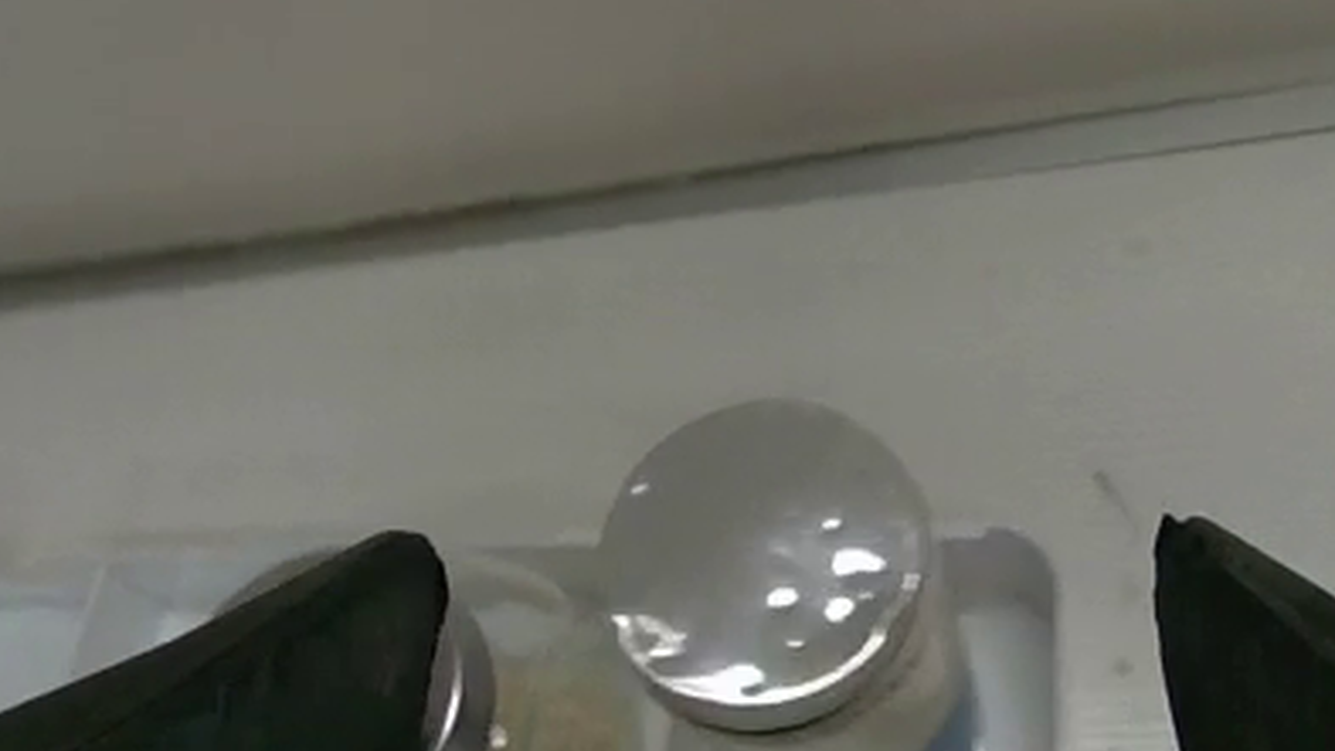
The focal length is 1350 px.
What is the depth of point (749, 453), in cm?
23.2
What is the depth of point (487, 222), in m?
0.472
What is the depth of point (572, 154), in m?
0.467
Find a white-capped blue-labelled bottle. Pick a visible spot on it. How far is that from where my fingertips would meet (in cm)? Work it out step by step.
Where the fingertips would meet: at (795, 554), depth ≈ 14.9 cm
White-capped blue-labelled bottle: at (772, 572), depth ≈ 22.0 cm
Ahead = object depth - fingertip depth = 22.0 - 14.9 = 7.1 cm
Right of the fingertips ≈ -0.6 cm
Down from the fingertips ≈ 1.2 cm
Total distance = √(ahead² + right² + down²) = √(7.1² + (-0.6)² + 1.2²) = 7.2 cm
